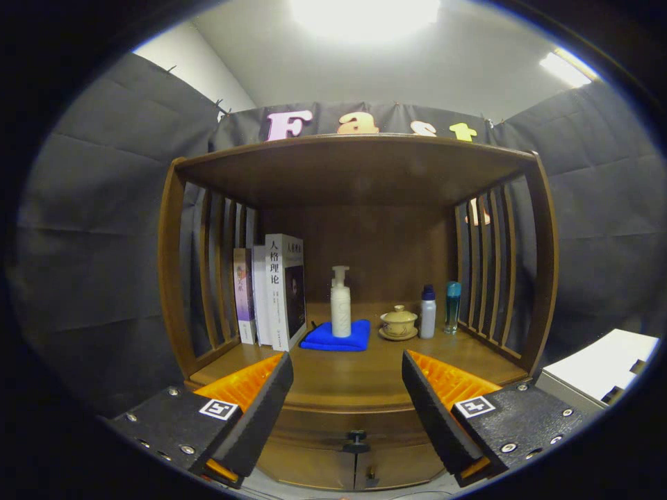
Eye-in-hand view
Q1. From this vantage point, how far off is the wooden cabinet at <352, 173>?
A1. 35.0 centimeters

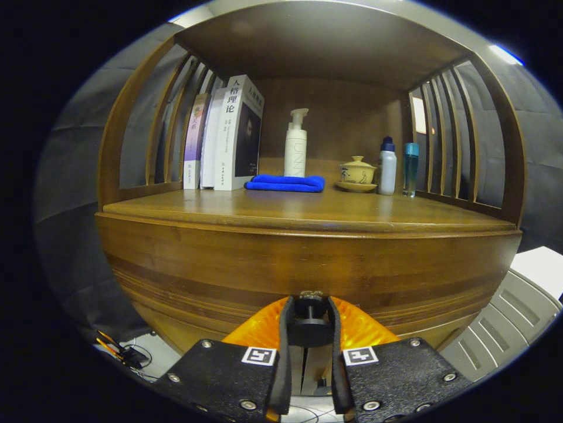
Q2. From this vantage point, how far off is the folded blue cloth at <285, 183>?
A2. 34.0 centimeters

